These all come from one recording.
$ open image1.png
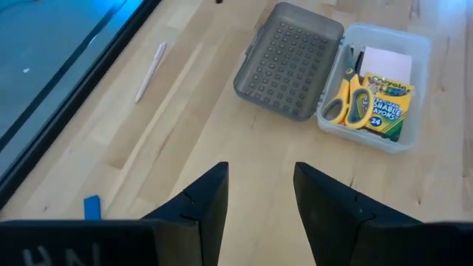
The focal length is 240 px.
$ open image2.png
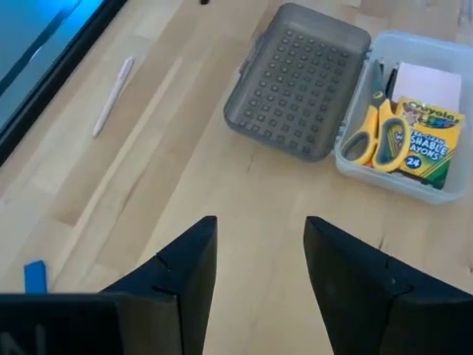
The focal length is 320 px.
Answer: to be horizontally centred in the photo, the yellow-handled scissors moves left.
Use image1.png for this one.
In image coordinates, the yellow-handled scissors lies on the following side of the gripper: right.
